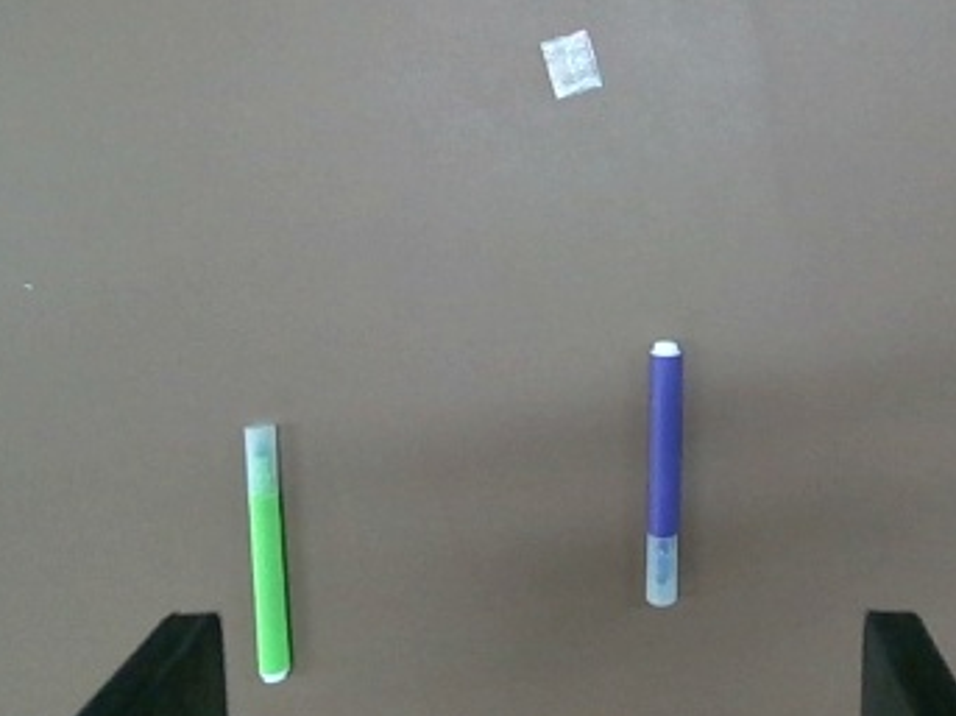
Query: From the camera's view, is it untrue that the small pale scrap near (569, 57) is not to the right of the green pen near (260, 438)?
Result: yes
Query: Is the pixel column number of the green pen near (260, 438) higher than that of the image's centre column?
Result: no
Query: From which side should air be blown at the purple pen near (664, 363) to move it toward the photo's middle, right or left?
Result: right
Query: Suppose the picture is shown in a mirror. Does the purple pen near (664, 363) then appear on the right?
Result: no
